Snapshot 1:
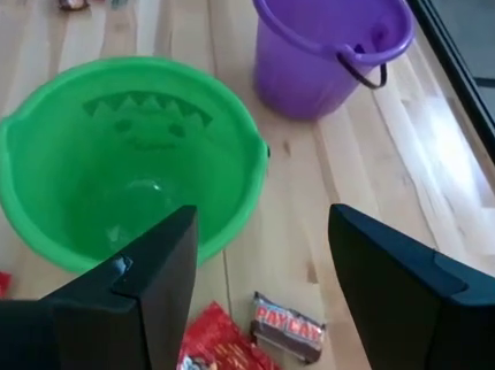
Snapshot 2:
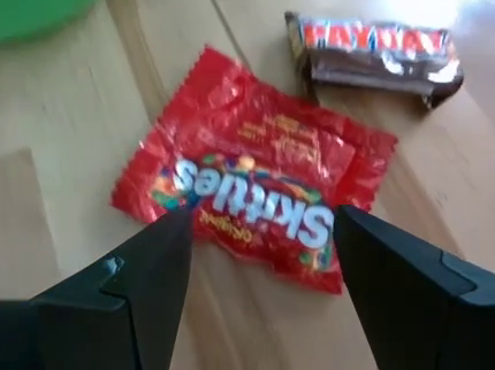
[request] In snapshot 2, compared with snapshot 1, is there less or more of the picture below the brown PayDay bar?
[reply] More
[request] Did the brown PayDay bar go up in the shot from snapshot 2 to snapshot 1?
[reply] No
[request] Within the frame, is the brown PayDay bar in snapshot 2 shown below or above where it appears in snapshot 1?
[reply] Above
